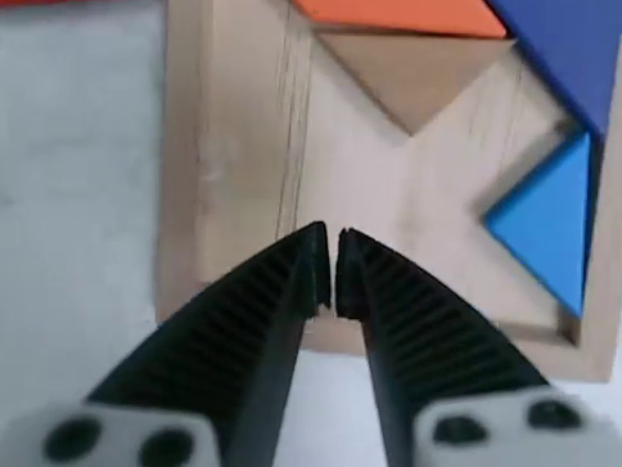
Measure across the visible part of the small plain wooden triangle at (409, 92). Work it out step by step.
True span: about 2.6 cm
Opposite edges: (407, 133), (414, 35)
Span in pixels = sqrt((414 - 407)^2 + (133 - 35)^2) = 98 px
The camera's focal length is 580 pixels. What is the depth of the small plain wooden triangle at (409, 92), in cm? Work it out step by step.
Distance = focal length * true span / span in pixels = 580 * 2.6 / 98 = 15.4 cm
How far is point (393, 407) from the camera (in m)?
0.08
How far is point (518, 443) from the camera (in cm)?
7.1
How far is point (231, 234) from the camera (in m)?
0.17
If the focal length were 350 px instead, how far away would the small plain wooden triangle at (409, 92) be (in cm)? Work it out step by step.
Distance = focal length * true span / span in pixels = 350 * 2.6 / 98 = 9.3 cm
